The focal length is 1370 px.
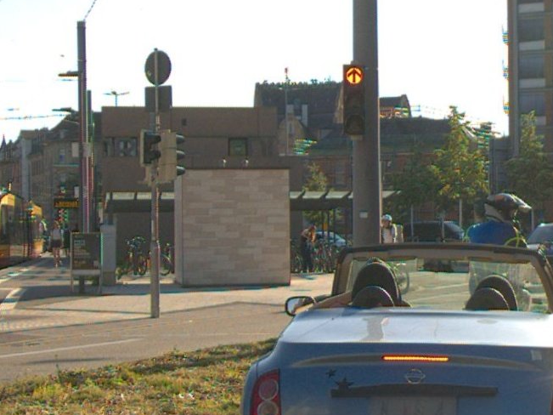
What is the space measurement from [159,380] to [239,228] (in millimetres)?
23108

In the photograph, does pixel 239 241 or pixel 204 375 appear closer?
pixel 204 375

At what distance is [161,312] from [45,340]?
481 centimetres

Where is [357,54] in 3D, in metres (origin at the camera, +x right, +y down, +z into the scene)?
(0.97, -1.76, 16.47)

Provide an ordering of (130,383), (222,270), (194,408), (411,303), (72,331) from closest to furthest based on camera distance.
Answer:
(411,303) < (194,408) < (130,383) < (72,331) < (222,270)

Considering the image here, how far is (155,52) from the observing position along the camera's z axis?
2490 centimetres

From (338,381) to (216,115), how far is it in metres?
67.2

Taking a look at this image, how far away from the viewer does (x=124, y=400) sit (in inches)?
424

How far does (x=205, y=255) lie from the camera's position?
34.7 meters

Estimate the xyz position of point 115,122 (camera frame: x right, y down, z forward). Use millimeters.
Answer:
(-8274, -4172, 72125)

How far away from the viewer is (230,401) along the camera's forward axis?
35.3 feet

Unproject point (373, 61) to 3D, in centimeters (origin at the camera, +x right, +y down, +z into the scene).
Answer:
(117, -167, 1641)

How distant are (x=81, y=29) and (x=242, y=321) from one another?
18.5 meters

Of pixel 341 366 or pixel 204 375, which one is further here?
pixel 204 375

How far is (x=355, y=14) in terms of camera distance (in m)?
16.6

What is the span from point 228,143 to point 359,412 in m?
67.7

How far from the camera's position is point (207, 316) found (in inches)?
983

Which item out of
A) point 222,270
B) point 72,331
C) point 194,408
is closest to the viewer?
point 194,408

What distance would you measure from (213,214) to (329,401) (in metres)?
29.0

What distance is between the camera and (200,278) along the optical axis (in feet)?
114

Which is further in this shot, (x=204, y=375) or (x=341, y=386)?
(x=204, y=375)

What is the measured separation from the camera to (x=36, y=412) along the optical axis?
1008 cm

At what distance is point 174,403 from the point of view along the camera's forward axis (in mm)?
10493
